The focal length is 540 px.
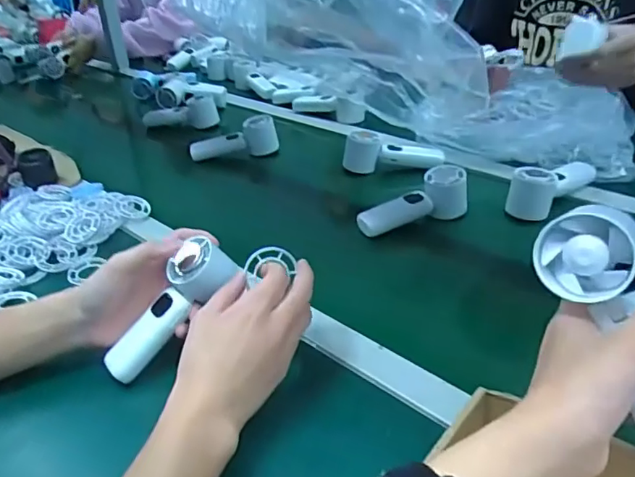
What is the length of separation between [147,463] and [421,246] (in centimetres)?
47.5

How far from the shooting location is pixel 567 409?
294mm

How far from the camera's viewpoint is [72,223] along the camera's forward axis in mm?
729

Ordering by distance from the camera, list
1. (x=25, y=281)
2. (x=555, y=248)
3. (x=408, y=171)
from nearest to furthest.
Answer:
(x=555, y=248) → (x=25, y=281) → (x=408, y=171)

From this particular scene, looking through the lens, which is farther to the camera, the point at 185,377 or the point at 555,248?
the point at 185,377

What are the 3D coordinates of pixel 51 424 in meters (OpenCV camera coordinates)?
(-0.280, 0.195, 0.545)

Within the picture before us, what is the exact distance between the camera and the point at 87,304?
49.5 centimetres

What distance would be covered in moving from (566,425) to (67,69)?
5.228 ft

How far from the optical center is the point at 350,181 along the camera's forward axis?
0.839 meters

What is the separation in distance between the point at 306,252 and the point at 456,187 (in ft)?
0.724

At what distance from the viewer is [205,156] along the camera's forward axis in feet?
3.110

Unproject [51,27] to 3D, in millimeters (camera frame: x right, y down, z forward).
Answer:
(-942, -747, 1833)

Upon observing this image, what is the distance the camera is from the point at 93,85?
1620 mm

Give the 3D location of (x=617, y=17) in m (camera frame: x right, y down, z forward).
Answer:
(0.516, -0.380, 0.963)

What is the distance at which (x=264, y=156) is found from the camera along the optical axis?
0.995 metres

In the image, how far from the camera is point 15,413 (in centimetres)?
51.9

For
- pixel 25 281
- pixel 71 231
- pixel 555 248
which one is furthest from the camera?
pixel 71 231

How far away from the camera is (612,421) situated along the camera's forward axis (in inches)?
11.66

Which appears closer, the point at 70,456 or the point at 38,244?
the point at 70,456

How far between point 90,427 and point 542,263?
0.487 metres

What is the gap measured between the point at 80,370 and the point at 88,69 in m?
1.296

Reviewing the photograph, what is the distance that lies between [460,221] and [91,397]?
52.4cm

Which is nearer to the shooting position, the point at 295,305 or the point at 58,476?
the point at 295,305
